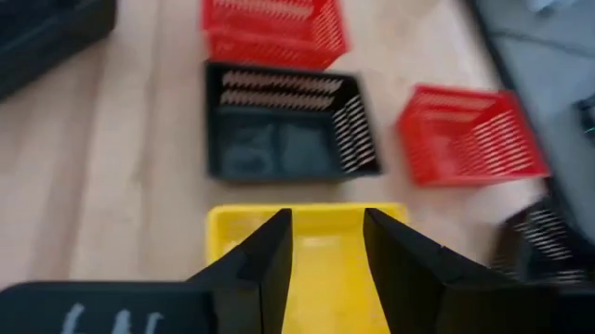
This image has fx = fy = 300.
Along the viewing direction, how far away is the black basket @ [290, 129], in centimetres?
~31.5 cm
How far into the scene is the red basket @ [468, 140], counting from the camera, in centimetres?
~39.7 cm
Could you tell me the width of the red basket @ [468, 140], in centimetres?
~15.7 cm
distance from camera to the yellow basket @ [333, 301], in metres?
~0.257 m
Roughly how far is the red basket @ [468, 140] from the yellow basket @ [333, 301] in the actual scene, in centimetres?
~28.4 cm
